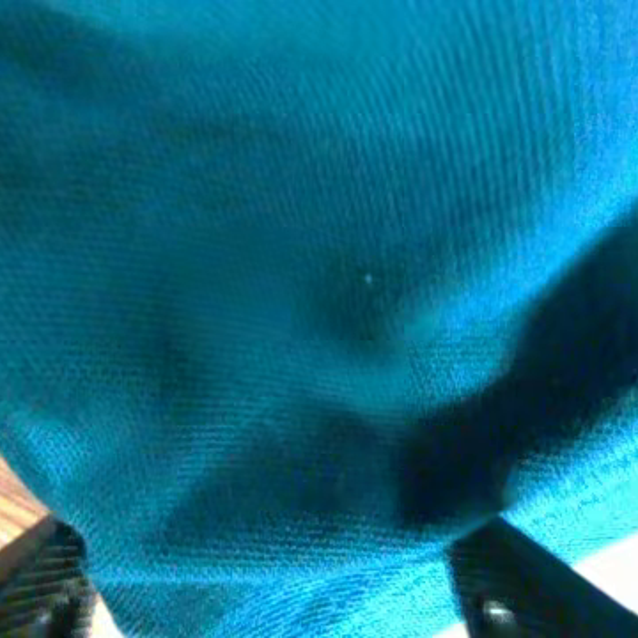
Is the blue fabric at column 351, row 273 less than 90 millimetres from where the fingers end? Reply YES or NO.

YES

